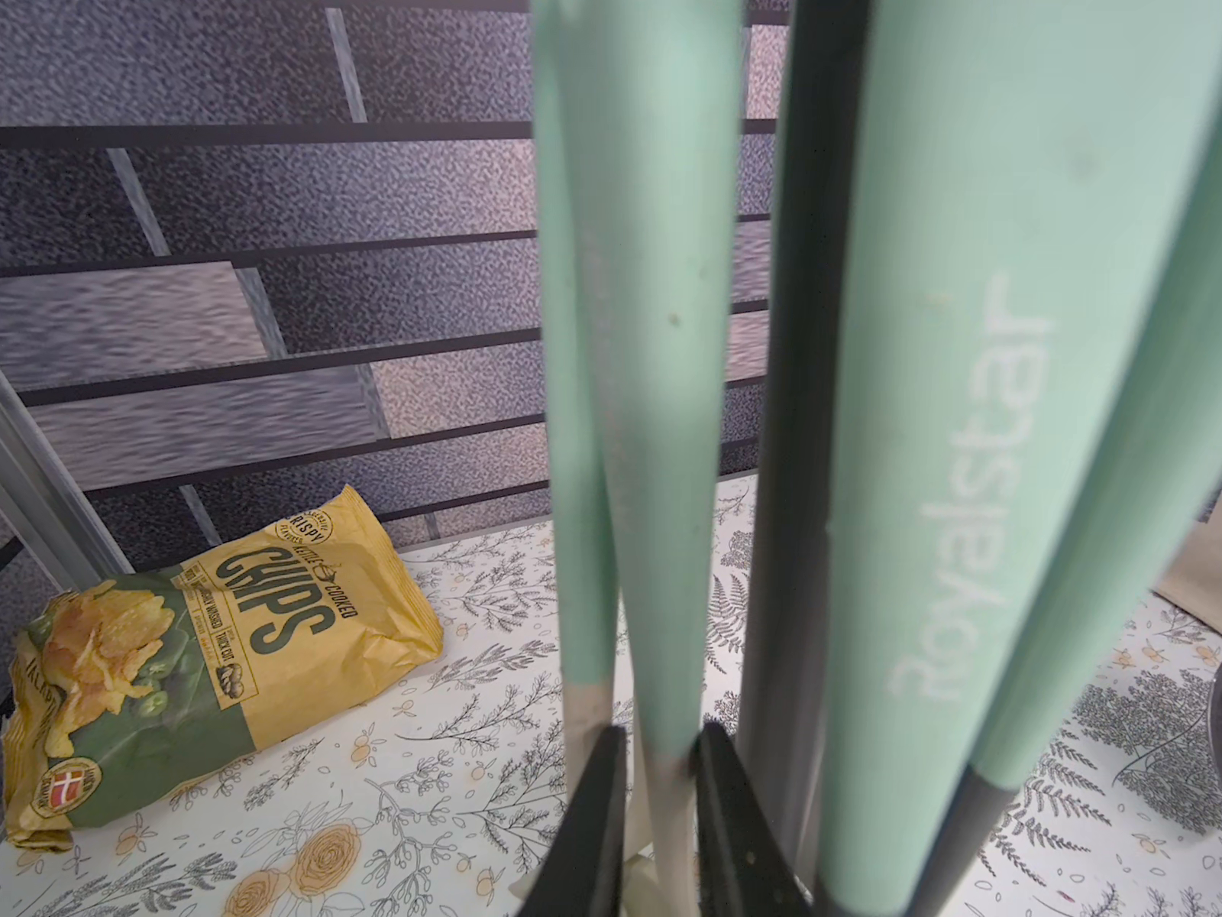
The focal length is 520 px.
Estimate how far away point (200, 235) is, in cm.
42.1
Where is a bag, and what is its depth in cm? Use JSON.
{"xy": [169, 670], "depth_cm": 34.4}
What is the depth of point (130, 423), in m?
0.464
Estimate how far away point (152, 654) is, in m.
0.346
